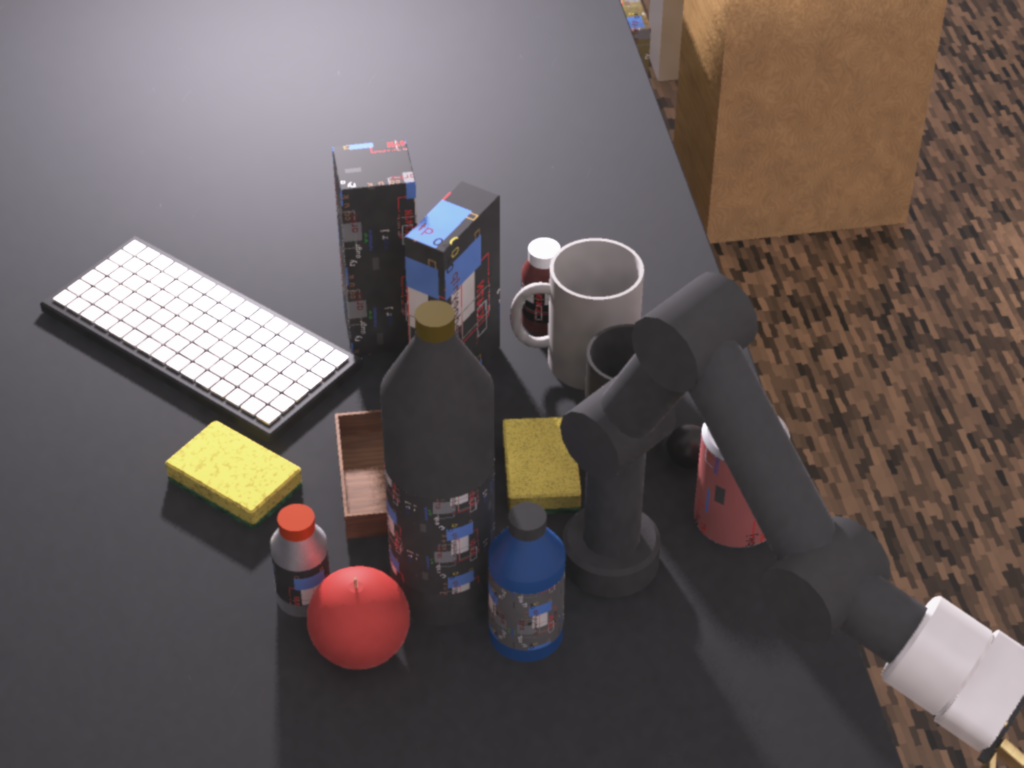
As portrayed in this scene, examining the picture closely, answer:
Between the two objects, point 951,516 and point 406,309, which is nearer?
point 406,309

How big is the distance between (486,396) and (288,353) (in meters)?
0.41

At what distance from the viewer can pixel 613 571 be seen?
65.64 inches

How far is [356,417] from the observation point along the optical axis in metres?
1.81

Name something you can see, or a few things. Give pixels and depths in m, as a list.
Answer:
- mug [582,313]: 1.808 m
- ball [685,446]: 1.773 m

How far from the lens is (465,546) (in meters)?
1.61

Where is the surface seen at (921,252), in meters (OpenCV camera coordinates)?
(0.662, -0.213, 3.222)

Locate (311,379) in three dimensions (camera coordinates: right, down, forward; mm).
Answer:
(-187, -4, 1858)

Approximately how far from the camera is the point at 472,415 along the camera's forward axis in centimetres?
151.4

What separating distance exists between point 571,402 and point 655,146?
406 mm

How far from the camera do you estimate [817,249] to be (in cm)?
322.7

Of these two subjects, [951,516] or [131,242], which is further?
[951,516]

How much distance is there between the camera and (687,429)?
70.09 inches

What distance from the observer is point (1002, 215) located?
3291mm

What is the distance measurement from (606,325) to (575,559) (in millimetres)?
246

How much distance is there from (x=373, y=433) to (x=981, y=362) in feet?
4.84

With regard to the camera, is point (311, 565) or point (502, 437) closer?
point (311, 565)

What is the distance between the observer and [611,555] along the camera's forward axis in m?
1.68
